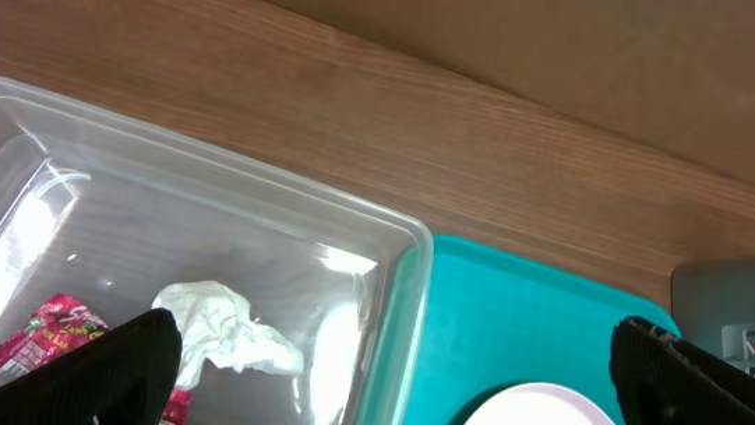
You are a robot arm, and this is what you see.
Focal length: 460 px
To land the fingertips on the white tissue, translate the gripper 12.0 centimetres left, 16.8 centimetres down and 16.0 centimetres forward.
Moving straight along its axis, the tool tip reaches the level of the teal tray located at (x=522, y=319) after 25.3 centimetres.
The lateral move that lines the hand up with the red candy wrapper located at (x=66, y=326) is 22.5 centimetres left.
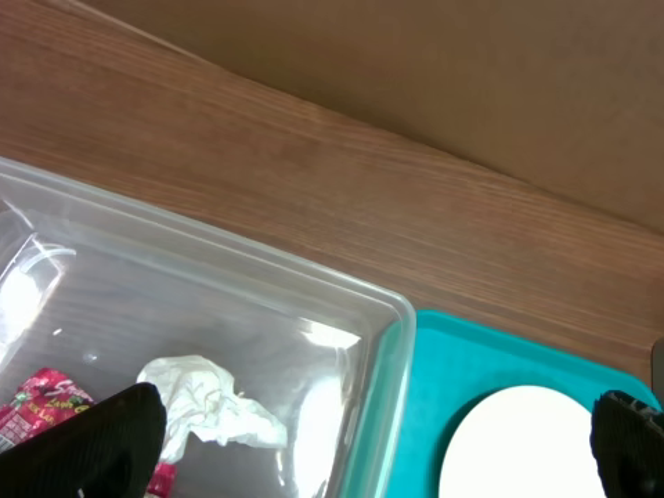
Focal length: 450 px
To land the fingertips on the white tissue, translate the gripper 12.0 centimetres left, 16.8 centimetres down and 16.0 centimetres forward.
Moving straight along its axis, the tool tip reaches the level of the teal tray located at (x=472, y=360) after 26.9 centimetres.
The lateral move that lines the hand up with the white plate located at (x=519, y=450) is 12.8 centimetres right.
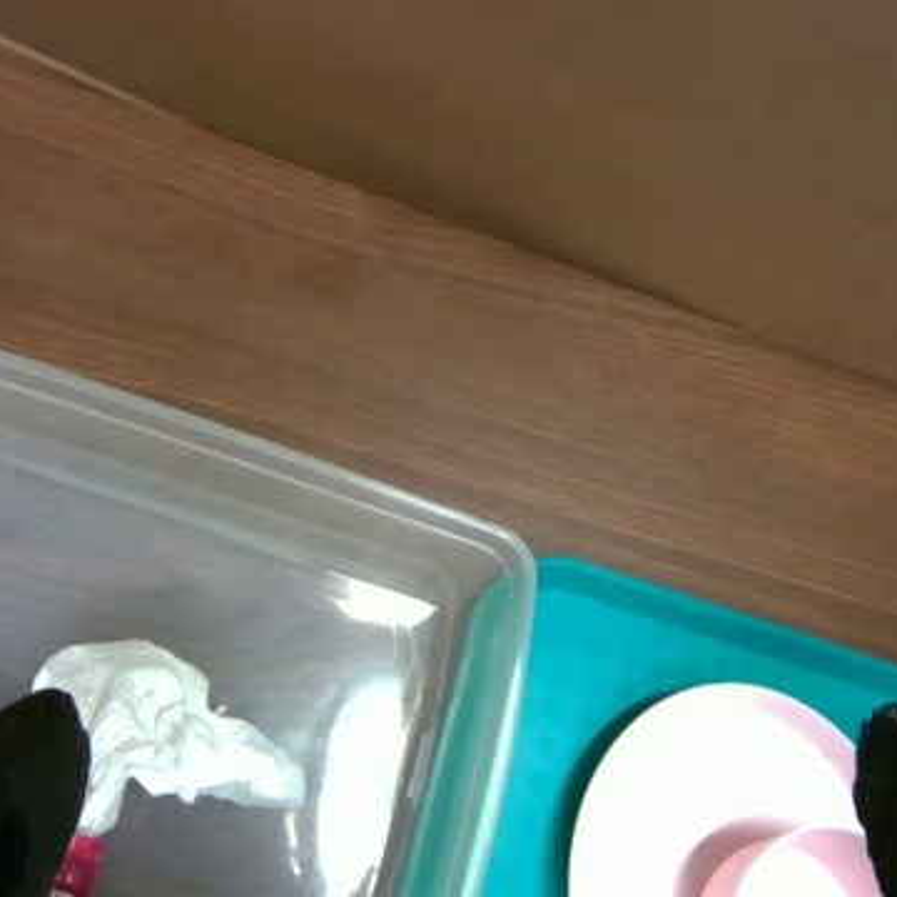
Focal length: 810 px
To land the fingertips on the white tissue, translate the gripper 12.0 centimetres left, 16.8 centimetres down and 16.0 centimetres forward.
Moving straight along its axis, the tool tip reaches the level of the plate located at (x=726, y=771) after 23.1 centimetres.
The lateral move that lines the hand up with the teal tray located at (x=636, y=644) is 8.6 centimetres right.
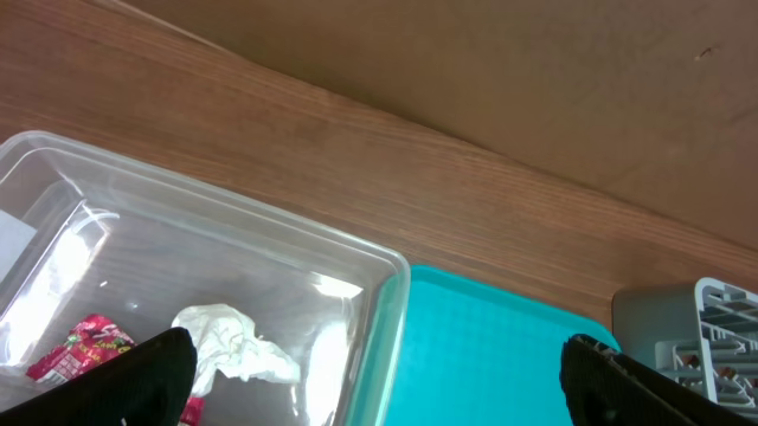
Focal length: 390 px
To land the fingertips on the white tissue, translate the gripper 12.0 centimetres left, 16.8 centimetres down and 16.0 centimetres forward.
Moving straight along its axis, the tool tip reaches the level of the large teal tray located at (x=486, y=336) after 25.3 centimetres.
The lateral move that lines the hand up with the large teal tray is 11.8 centimetres right.
